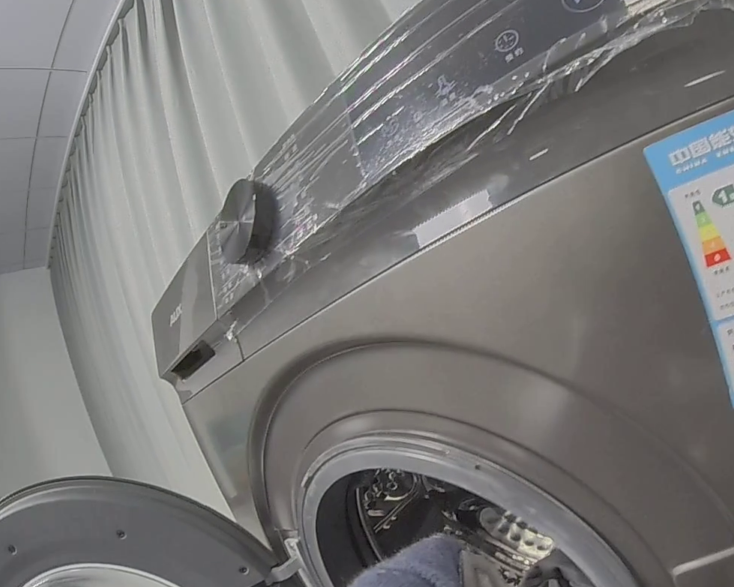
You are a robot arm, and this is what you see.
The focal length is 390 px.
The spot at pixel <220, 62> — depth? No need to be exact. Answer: 1.20 meters
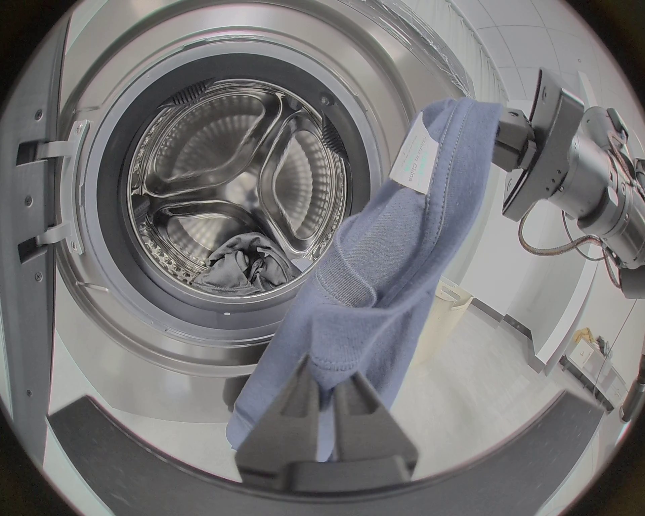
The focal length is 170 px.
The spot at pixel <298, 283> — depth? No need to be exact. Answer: 0.28 meters
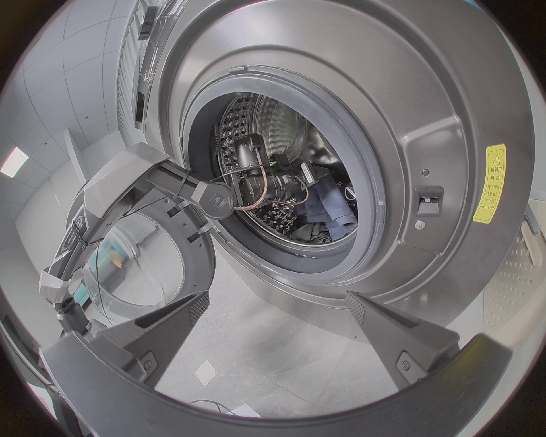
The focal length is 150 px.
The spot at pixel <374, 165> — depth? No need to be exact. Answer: 0.09 meters
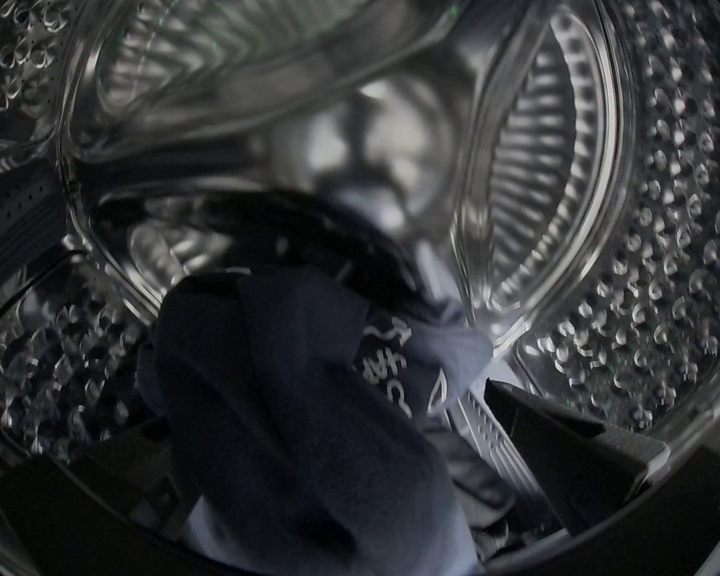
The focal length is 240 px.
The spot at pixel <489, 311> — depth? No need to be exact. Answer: 0.24 meters
